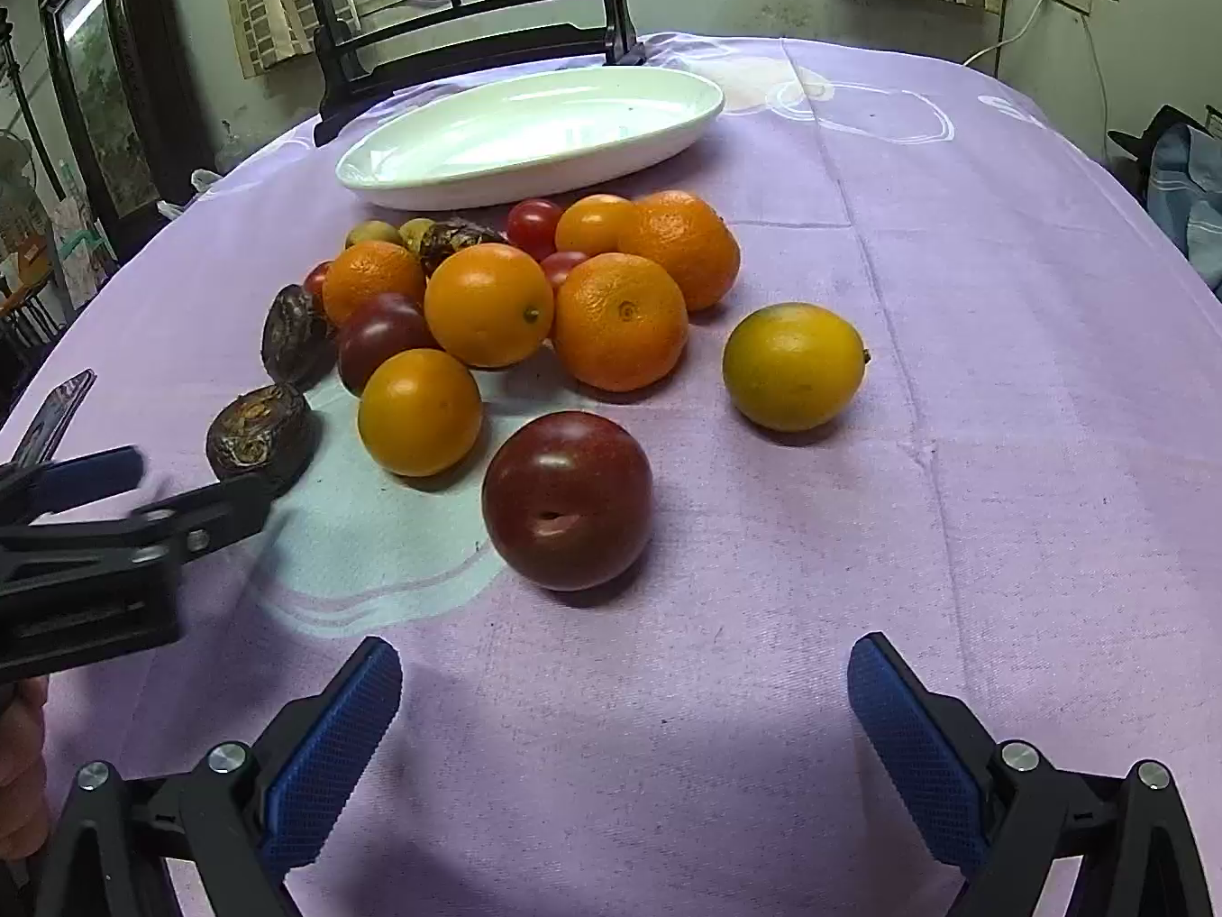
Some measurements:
Let's figure out how wide the yellow-green citrus is. A rough figure will do. Reply in plain English.
Answer: Close to 4 centimeters.
From the camera's point of view, which is nearer: the dark red plum or the yellow-green citrus? Reply in plain English.
Answer: Looks like the dark red plum.
How broad is the dark red plum? A rough figure will do. Reply in plain English.
Answer: Close to 4 centimeters.
How much is the distance from the dark red plum at x=567, y=499 to the yellow-green citrus at x=792, y=366? A rough figure will do. Reply in plain English.
Answer: 7 centimeters or so.
